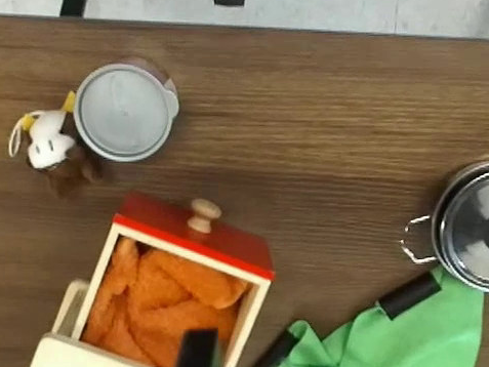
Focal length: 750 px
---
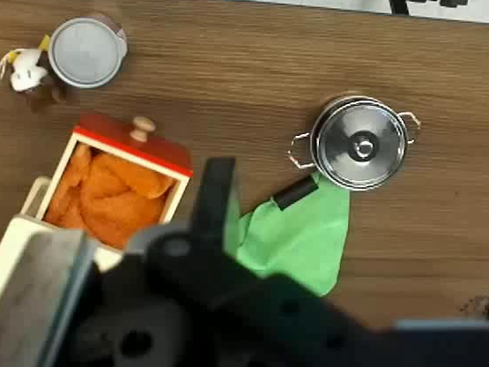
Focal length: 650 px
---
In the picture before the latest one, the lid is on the left.
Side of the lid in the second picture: left.
